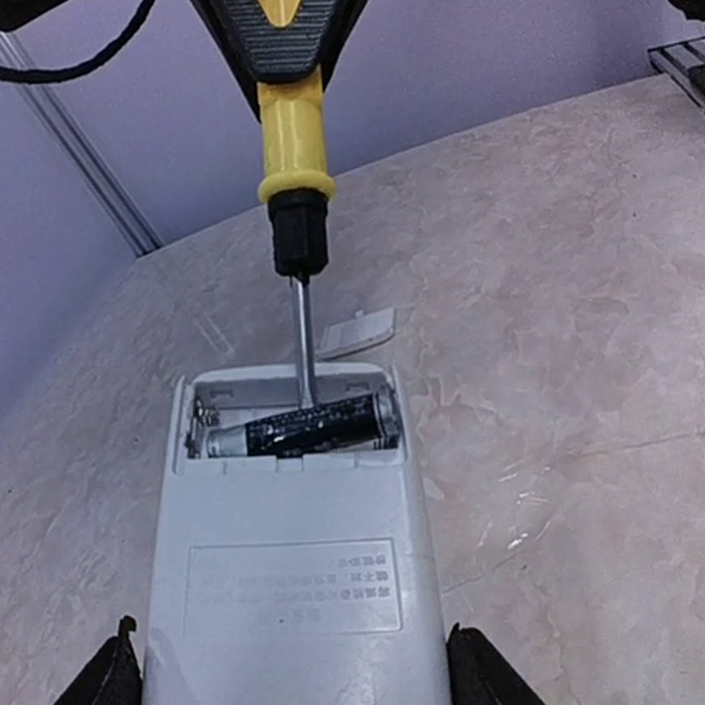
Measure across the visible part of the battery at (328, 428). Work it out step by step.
Physical span ≈ 4.1 cm
Opposite edges: (215, 457), (397, 411)
Apparent span = √((397 − 215)² + (457 − 411)²) = 188 px
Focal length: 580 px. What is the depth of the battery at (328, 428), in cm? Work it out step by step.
Distance = focal length × physical span ÷ apparent span = 580 × 4.1 ÷ 188 = 12.6 cm
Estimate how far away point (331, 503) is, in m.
0.110
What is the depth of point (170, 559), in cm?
10.4
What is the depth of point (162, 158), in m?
0.773
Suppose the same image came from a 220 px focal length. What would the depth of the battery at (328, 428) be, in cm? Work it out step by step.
Distance = focal length × physical span ÷ apparent span = 220 × 4.1 ÷ 188 = 4.8 cm
